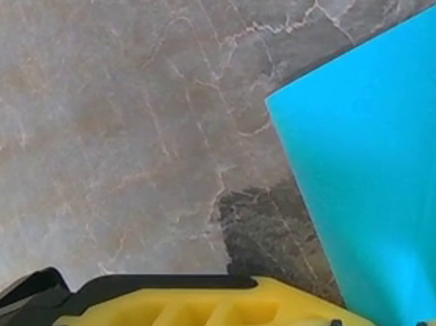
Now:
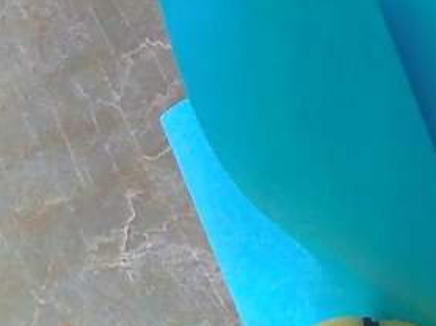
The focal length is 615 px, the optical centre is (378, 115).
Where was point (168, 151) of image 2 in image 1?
[267, 127]
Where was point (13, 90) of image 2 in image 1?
[100, 70]
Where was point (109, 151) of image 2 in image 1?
[201, 128]
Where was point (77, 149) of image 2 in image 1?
[166, 127]
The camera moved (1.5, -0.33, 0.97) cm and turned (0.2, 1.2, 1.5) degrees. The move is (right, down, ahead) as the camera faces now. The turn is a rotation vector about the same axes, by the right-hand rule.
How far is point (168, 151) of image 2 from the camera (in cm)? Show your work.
Same point in image 1: (267, 127)
Lens distortion: small
Without the rotation = (267, 127) rotated by (-0.2, -1.2, -1.5) degrees = (254, 132)
Parallax in x = 254 - 168 = 86 px
Pixels from centre = 254 - 378 = -124 px
Depth = (focal length * move right - pixels from centre * move ahead) / parallax = (615 * 1.5 - (-124) * 0.97) / 86 = (922.5 - (-120.28)) / 86 = 1042.78 / 86 = 12.1 cm
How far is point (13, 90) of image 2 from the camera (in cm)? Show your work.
Same point in image 1: (100, 70)
Lens distortion: small
Without the rotation = (100, 70) rotated by (-0.2, -1.2, -1.5) degrees = (83, 79)
Parallax in x = 83 - 13 = 70 px
Pixels from centre = 83 - 378 = -295 px
Depth = (focal length * move right - pixels from centre * move ahead) / parallax = (615 * 1.5 - (-295) * 0.97) / 70 = (922.5 - (-286.15)) / 70 = 1208.65 / 70 = 17.3 cm
